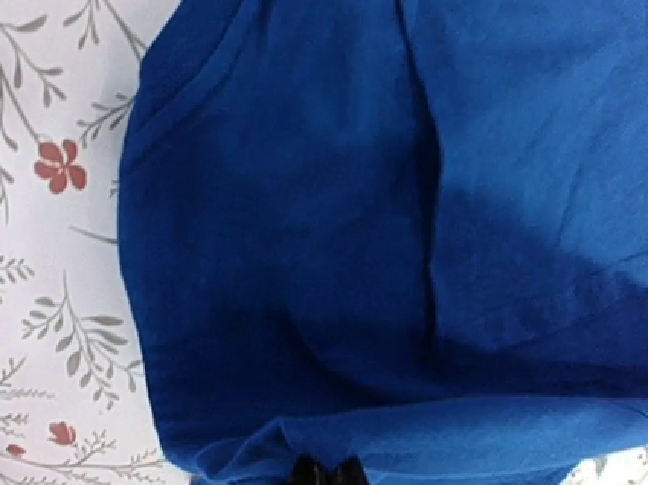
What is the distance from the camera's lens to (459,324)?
190 mm

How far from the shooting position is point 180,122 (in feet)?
0.49

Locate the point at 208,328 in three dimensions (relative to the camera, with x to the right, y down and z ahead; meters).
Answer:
(-0.039, 0.029, 0.170)

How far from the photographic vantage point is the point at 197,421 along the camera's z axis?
168 mm

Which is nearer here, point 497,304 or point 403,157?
point 403,157

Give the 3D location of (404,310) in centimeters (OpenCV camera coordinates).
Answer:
(2.9, 2.4, 18.4)

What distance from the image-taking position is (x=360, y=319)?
0.18m

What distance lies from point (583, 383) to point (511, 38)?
0.505ft

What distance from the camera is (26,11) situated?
0.14 m

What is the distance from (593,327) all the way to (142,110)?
0.20 meters

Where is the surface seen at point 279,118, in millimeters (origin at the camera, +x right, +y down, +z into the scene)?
(-13, -37, 154)

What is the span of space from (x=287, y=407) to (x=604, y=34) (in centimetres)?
18.2

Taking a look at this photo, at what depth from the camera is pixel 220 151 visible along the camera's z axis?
0.504ft

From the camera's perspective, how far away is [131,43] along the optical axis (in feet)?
0.48

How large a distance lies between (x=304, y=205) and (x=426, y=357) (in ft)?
0.25

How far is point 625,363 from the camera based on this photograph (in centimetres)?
22.0

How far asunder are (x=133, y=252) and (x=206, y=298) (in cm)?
2.8

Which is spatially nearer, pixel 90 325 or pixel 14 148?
pixel 14 148

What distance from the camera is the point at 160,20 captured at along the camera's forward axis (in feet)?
0.48

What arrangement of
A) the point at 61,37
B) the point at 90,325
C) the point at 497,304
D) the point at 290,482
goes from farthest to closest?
the point at 497,304
the point at 90,325
the point at 61,37
the point at 290,482

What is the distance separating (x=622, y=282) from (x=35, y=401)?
249mm

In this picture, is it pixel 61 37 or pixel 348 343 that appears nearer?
pixel 61 37

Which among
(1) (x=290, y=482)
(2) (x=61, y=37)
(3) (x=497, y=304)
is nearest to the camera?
(1) (x=290, y=482)
